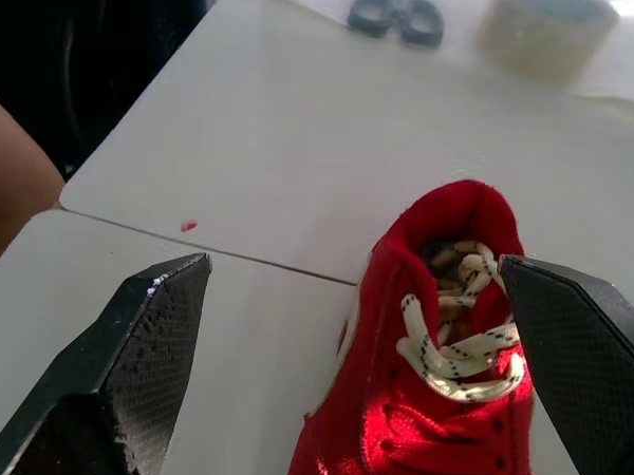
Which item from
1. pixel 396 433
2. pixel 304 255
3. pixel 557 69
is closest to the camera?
pixel 396 433

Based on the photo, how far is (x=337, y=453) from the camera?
4.95 inches

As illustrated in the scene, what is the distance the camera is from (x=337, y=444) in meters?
0.127

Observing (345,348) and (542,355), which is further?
(345,348)

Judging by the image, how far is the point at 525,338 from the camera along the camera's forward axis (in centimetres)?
9.1

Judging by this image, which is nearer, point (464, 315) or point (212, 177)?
point (464, 315)

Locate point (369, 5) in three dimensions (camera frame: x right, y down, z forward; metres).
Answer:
(0.046, -0.202, 0.358)

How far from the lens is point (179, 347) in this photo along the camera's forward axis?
81 millimetres

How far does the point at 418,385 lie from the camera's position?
0.128m

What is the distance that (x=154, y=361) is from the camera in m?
0.070

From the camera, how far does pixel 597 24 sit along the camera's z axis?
334 millimetres

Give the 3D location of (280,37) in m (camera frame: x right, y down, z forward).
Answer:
(-0.031, -0.170, 0.351)

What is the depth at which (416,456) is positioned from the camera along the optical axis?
0.393 feet

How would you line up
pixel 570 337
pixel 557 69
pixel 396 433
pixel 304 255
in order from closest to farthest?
1. pixel 570 337
2. pixel 396 433
3. pixel 304 255
4. pixel 557 69

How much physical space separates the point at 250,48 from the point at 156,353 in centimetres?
31.8

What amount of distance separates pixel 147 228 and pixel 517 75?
33.2 centimetres

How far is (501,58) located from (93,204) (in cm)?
34.2

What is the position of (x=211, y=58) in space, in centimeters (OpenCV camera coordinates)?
(-8.1, -13.9, 31.9)

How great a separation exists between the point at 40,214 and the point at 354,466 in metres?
0.192

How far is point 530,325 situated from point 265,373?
0.368 feet

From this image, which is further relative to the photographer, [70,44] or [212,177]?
[70,44]

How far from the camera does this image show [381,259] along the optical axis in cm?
14.9

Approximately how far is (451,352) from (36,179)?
12.92 inches
